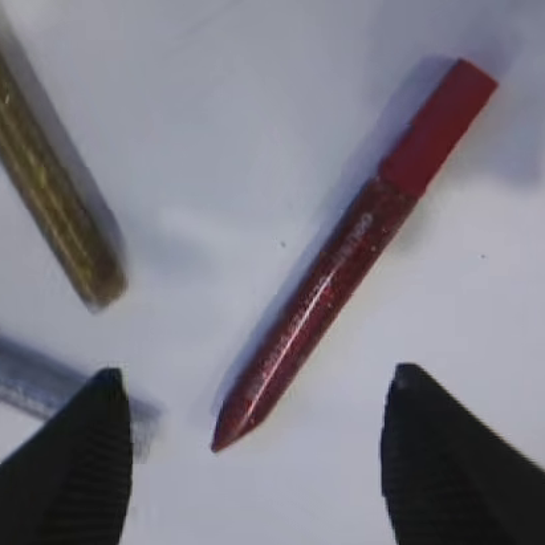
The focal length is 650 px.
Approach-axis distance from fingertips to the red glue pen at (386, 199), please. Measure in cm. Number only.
5.3
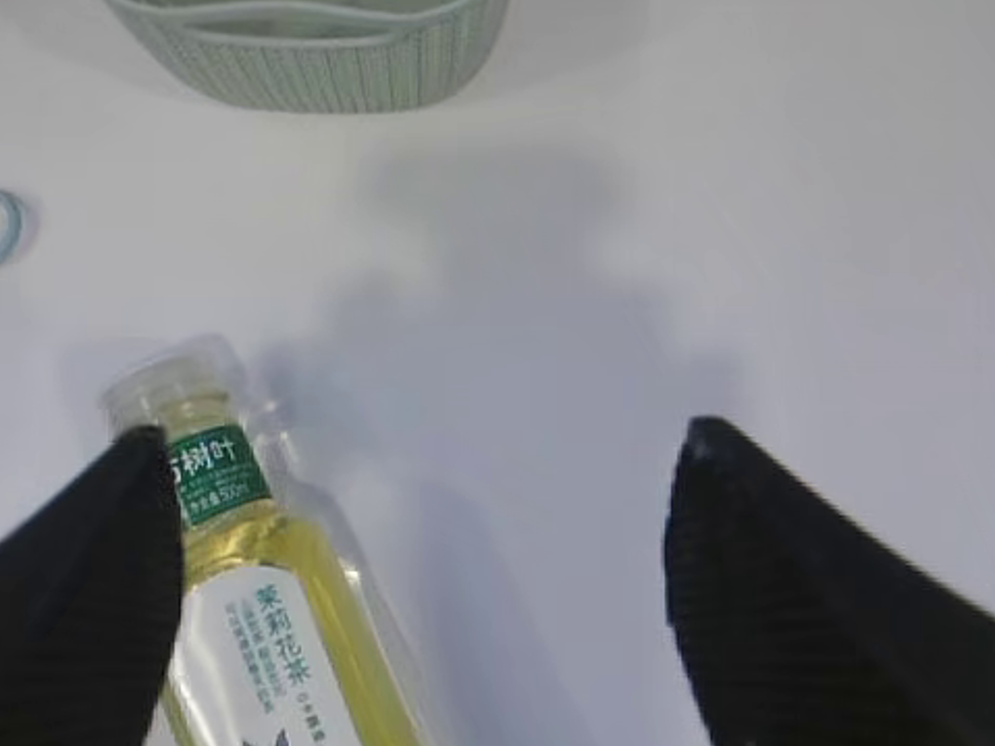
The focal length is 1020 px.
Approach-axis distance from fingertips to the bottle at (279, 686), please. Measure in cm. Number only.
10.8
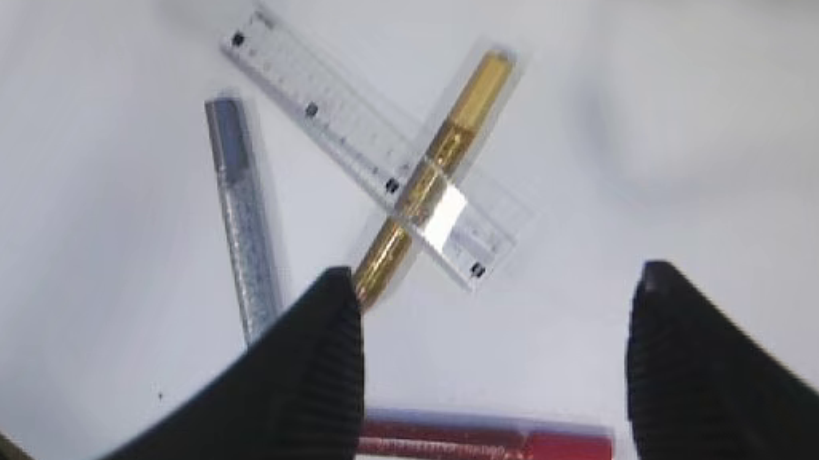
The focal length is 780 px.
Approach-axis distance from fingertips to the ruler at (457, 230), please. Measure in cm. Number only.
18.1
